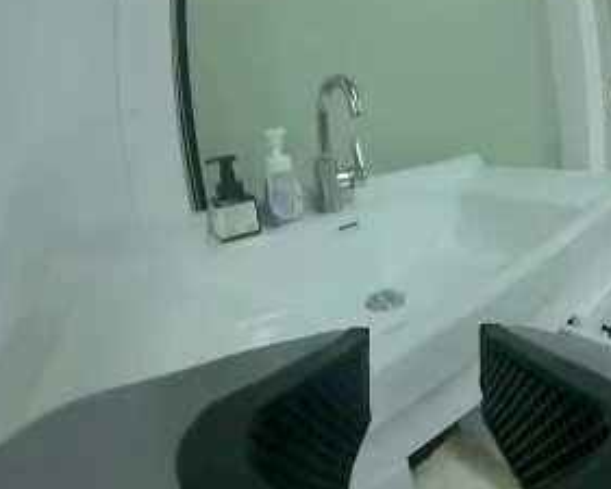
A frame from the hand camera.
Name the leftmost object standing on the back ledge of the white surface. It is a dark pump bottle with a white label.
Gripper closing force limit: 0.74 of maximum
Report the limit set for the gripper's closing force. The gripper's closing force is limited to 0.74 of maximum.
How far from the camera would you say point (314, 142) is? Use centimetres. 83.0cm
Is point (609, 255) at less than 15cm from the camera? (yes/no) No
Checking: how far is point (120, 138) from my camera right now? Use centimetres. 56.6cm
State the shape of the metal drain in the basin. The drain is round.
Let me know the depth of the faucet @ (329, 183). Use centimetres. 63.8cm
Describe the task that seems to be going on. A gripper seems to be working at a bathroom sink, though it isn't holding anything yet.
